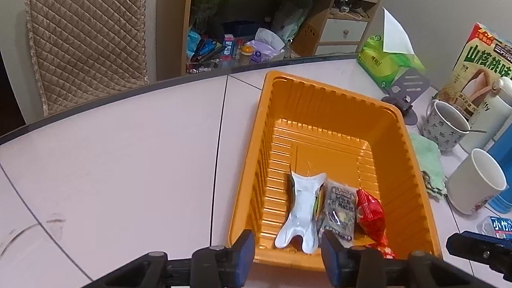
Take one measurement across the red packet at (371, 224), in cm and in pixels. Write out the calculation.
Physical span ≈ 2.8 cm
Edge pixels: (361, 228), (385, 221)
Span in the image = √((385 − 361)² + (228 − 221)²) = 25 px
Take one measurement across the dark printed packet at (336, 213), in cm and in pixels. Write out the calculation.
Physical span ≈ 4.3 cm
Edge pixels: (320, 210), (356, 217)
Span in the image = √((356 − 320)² + (217 − 210)²) = 37 px
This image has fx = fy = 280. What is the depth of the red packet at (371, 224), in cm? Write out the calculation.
Distance from the camera = focal length × physical span ÷ span in the image = 280 × 2.8 ÷ 25 = 31.4 cm
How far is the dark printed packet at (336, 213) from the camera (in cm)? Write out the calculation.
Distance from the camera = focal length × physical span ÷ span in the image = 280 × 4.3 ÷ 37 = 32.5 cm
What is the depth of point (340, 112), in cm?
40.8
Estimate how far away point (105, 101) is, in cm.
34.8
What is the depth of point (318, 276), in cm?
27.9
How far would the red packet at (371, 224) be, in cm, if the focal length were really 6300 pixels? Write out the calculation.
Distance from the camera = focal length × physical span ÷ span in the image = 6300 × 2.8 ÷ 25 = 705.6 cm
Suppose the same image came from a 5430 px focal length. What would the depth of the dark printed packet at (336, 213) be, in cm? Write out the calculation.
Distance from the camera = focal length × physical span ÷ span in the image = 5430 × 4.3 ÷ 37 = 631.1 cm
